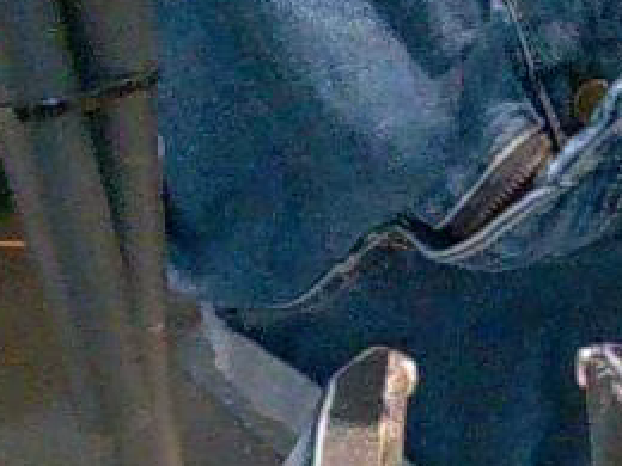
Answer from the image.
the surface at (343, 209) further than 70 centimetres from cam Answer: No
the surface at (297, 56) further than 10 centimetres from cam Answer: Yes
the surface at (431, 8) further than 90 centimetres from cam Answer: No
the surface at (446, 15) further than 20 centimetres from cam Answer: Yes
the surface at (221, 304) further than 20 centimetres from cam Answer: Yes
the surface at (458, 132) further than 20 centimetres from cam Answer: Yes
